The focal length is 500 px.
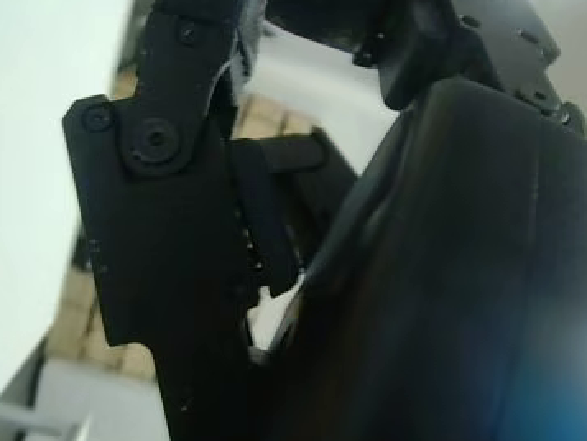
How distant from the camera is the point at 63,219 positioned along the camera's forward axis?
0.546 meters

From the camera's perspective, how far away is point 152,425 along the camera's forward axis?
130.15 inches

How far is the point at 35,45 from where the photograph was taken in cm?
34.3

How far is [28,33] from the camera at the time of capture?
1.068 ft

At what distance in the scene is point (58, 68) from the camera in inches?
15.45

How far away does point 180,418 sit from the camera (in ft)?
0.238

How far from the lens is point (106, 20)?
45.4 centimetres
